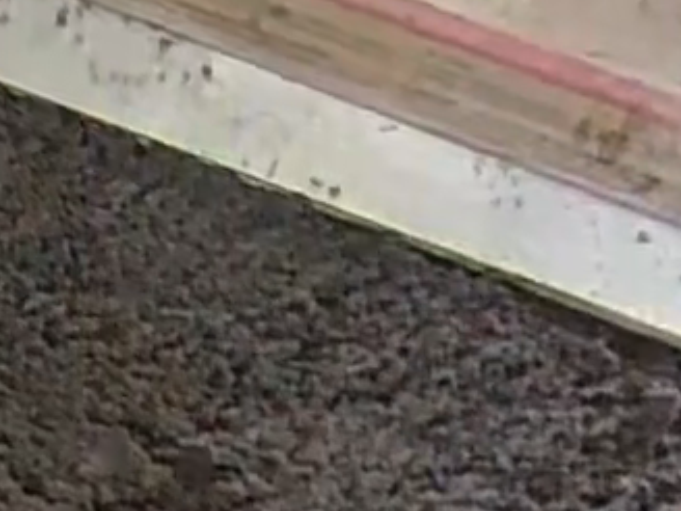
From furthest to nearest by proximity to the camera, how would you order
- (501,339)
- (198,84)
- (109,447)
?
(198,84) > (501,339) > (109,447)

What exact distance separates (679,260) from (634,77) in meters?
0.143

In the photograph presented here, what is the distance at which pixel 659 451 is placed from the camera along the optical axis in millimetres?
670

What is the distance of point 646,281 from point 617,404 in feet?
0.311

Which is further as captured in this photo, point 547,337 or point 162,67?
point 162,67

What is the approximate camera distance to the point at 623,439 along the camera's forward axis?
26.57 inches

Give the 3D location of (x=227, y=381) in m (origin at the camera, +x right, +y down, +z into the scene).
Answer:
(-0.057, 0.063, 0.675)

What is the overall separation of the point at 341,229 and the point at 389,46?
166 millimetres

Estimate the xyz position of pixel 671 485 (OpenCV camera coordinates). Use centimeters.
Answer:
(16.3, 11.3, 66.1)

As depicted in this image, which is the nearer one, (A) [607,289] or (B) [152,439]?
(B) [152,439]

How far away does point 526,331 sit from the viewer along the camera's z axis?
716mm

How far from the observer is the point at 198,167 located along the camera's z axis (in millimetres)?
773

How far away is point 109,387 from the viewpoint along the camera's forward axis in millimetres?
665

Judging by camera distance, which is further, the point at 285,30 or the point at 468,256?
the point at 285,30

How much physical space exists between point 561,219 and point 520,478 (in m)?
0.179

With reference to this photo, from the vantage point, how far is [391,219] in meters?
0.761

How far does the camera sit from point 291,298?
72.1 centimetres

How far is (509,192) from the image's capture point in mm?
785

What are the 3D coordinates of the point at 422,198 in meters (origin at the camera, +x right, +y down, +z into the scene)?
(0.047, -0.033, 0.772)

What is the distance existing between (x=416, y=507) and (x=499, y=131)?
0.918 feet

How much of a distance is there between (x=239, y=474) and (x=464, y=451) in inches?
4.37

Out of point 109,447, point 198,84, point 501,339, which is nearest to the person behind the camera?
point 109,447

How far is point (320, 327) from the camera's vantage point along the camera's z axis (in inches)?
27.89
